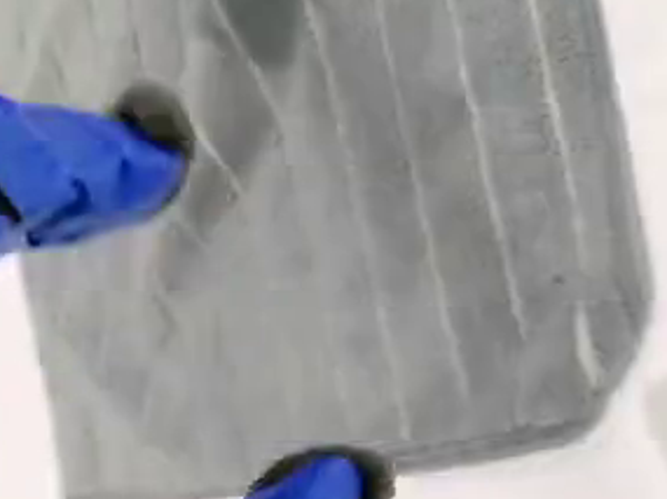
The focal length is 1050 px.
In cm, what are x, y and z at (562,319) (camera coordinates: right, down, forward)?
(5.1, 1.5, 23.0)

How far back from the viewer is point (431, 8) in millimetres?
256

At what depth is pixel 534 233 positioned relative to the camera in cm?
23.7

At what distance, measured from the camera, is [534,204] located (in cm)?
23.7

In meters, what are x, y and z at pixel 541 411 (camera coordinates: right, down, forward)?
(0.047, 0.036, 0.233)

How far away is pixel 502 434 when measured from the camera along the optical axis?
0.24 metres

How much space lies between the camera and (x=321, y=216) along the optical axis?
0.922ft

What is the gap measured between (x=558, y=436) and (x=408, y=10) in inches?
4.25

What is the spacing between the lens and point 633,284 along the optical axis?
218 mm

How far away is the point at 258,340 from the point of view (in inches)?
11.71

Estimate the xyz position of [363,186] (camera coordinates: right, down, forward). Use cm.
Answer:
(0.8, -1.6, 27.1)

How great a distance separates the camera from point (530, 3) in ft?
0.79

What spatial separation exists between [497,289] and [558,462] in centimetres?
4.2

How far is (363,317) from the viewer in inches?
10.64

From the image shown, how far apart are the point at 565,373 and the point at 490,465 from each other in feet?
0.10
